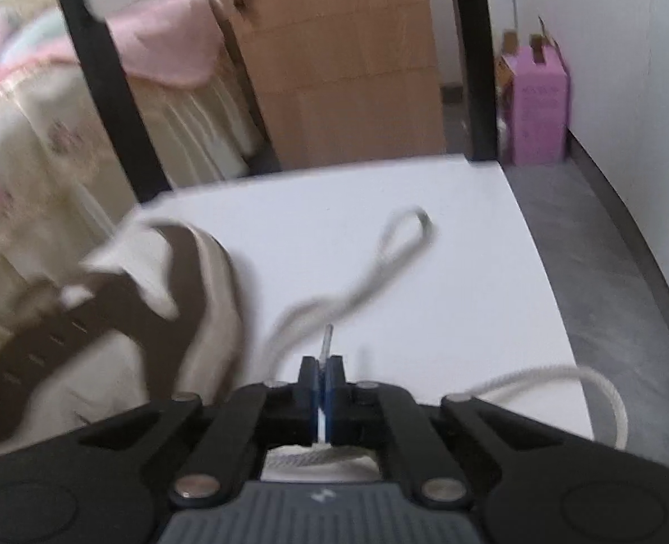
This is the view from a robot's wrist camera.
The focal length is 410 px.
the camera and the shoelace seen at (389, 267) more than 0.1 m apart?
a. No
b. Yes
b
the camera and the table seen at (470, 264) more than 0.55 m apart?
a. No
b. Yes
a
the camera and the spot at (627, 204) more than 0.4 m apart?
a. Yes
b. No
a
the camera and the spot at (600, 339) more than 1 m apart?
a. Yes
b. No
b
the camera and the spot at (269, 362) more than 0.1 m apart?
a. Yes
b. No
a
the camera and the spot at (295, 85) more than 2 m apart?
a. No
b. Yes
a
